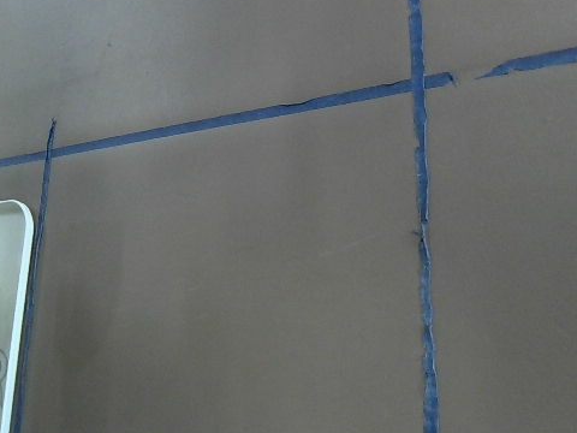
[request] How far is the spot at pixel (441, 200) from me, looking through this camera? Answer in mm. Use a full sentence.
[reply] In camera coordinates, the spot at pixel (441, 200) has a depth of 386 mm.
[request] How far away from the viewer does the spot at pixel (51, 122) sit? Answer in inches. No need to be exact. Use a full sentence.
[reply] The distance between the lens and the spot at pixel (51, 122) is 23 in.
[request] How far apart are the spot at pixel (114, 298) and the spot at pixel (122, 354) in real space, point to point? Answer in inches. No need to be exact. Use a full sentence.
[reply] A string stretched from the spot at pixel (114, 298) to the spot at pixel (122, 354) would measure 2 in.
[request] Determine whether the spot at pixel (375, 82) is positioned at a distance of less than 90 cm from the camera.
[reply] Yes.
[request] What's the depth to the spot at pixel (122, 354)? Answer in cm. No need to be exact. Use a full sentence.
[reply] From the viewpoint of this photo, the spot at pixel (122, 354) is 49 cm away.
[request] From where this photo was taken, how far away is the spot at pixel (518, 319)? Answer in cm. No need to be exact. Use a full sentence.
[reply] In this image, the depth of the spot at pixel (518, 319) is roughly 35 cm.
